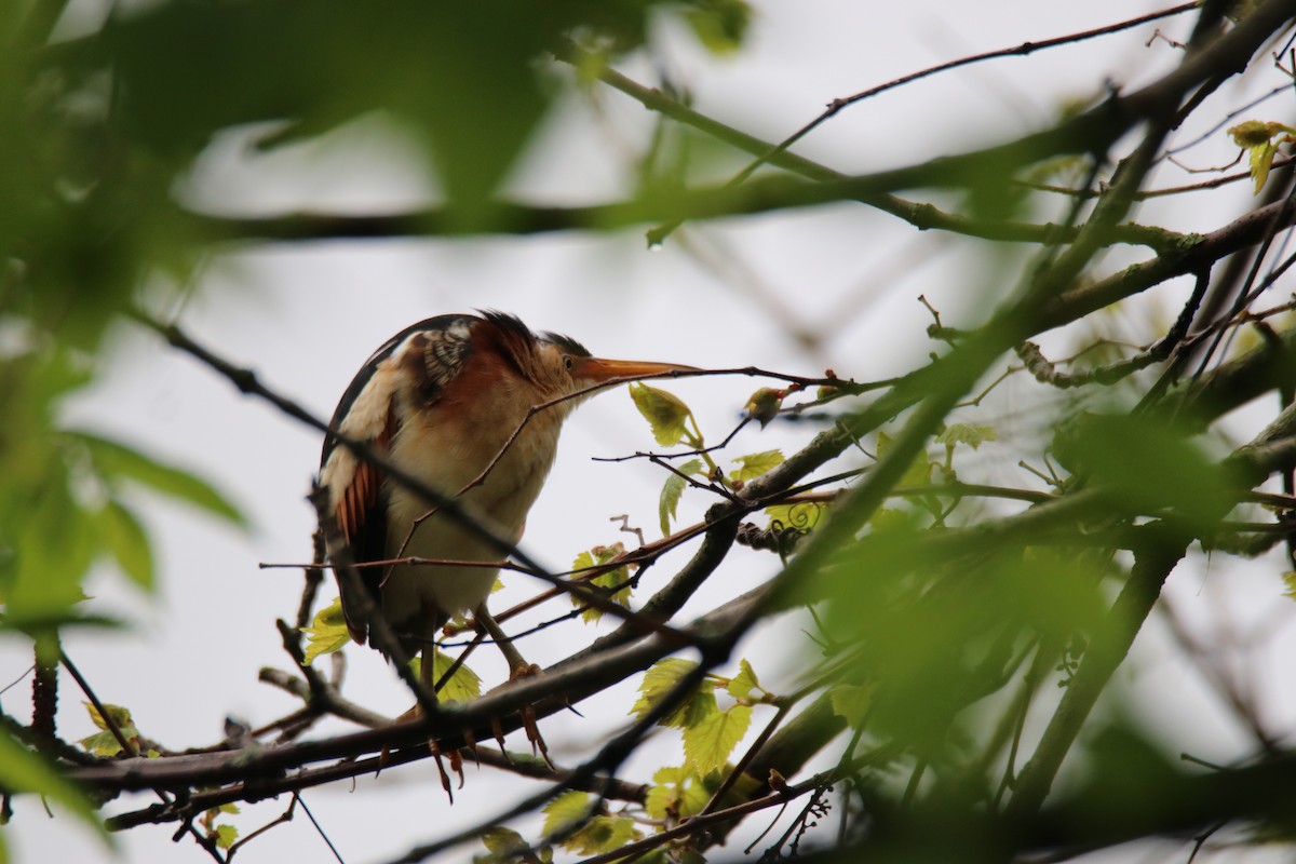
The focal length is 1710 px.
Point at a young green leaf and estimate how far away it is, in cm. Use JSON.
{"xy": [153, 474], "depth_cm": 46.9}
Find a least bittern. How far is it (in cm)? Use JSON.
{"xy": [449, 449], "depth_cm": 85.1}
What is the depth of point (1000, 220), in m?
0.423
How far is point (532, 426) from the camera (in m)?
0.886
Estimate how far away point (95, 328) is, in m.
0.423
